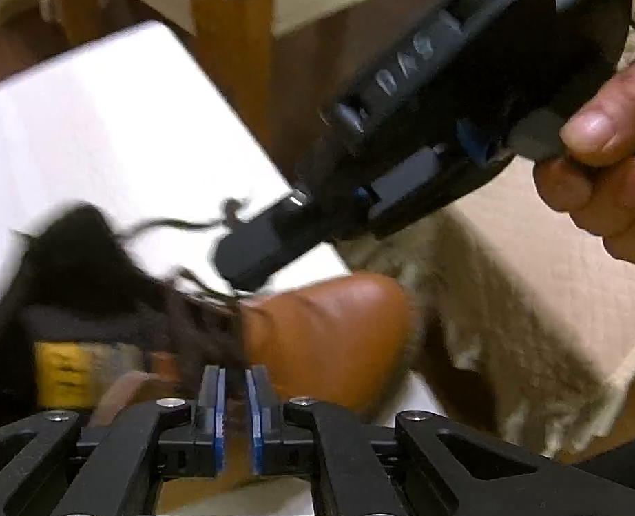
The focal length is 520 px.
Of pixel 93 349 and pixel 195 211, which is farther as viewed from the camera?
pixel 195 211

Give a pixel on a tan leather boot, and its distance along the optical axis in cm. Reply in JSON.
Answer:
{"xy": [324, 337], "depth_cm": 30.8}

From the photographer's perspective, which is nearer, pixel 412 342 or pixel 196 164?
pixel 412 342

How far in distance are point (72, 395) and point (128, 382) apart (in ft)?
0.079

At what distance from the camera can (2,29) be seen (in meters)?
1.555

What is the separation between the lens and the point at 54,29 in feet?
5.099

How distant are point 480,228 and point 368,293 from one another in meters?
0.452

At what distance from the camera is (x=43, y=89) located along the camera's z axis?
0.483m

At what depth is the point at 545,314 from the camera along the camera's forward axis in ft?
2.198

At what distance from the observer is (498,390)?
2.842ft

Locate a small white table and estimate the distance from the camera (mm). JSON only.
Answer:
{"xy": [21, 158], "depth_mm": 437}

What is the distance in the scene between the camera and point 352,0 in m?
0.730

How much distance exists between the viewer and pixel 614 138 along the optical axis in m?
0.139

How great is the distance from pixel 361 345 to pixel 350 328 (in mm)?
12

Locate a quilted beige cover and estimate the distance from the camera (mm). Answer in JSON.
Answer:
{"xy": [538, 316], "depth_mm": 676}

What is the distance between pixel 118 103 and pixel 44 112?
8.1 centimetres

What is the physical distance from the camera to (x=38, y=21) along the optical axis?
158.7 cm

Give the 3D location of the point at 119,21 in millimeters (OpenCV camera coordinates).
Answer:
(-642, -806, 1529)

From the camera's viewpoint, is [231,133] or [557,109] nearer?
[557,109]

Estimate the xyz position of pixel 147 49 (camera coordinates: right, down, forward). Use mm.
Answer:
(-184, -235, 525)
